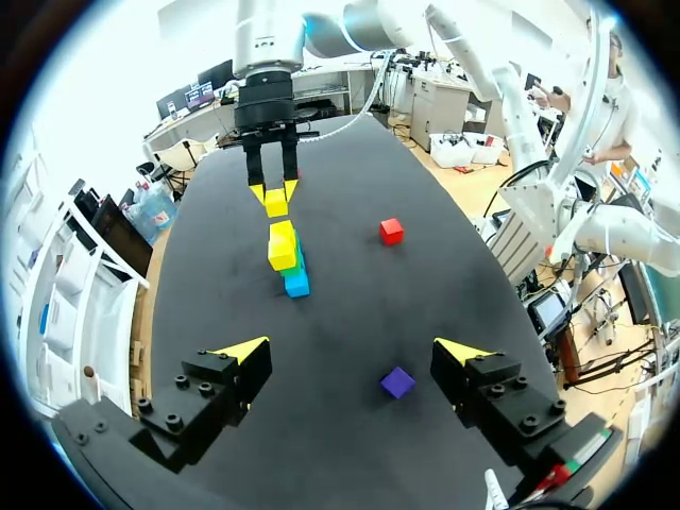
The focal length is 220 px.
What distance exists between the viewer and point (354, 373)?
0.885ft

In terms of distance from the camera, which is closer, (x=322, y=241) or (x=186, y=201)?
(x=322, y=241)

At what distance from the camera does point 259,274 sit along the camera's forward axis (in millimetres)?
362

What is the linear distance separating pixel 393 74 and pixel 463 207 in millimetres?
1785

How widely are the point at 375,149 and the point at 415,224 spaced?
0.300 meters

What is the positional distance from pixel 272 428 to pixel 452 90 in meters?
2.305

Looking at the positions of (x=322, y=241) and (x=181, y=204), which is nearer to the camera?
(x=322, y=241)

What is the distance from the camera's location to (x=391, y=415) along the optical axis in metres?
0.233

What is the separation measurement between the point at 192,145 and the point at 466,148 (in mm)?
2400

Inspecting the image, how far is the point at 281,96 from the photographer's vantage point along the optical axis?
0.208 meters

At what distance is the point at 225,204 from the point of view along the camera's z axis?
0.478m

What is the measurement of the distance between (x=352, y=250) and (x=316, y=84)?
2.943 metres

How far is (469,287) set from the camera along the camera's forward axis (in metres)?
0.330

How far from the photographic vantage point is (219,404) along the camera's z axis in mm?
53

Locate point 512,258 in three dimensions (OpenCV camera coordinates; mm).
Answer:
(533, -4, 595)

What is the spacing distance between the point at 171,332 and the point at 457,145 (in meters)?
2.250

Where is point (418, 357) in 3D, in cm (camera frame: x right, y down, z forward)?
(9.3, 13.4, 27.7)

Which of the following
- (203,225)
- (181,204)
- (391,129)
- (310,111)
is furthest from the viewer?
(391,129)

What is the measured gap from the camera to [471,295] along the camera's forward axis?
0.322 m

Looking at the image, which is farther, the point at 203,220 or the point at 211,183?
the point at 211,183

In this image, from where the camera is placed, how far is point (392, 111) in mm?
2335

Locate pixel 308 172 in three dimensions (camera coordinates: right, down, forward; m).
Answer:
(-0.104, -0.217, 0.521)

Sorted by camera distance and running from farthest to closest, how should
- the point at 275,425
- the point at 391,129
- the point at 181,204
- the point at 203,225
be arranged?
1. the point at 391,129
2. the point at 181,204
3. the point at 203,225
4. the point at 275,425
